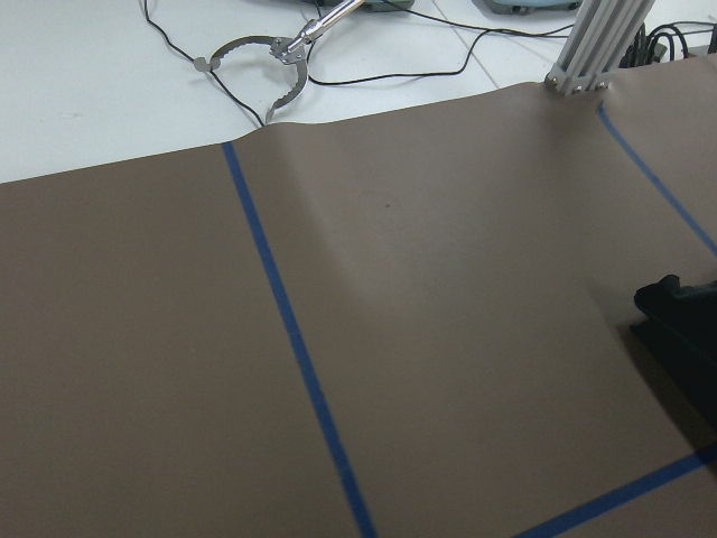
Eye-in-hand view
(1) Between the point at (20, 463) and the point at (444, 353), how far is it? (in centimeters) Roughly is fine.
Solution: 32 cm
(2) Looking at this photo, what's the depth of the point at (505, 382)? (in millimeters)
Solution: 394 mm
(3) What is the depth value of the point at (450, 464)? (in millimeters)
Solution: 368 mm
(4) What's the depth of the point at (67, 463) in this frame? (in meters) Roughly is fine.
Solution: 0.38 m
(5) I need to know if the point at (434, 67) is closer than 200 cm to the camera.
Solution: yes
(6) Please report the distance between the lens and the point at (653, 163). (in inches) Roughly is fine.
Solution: 19 in
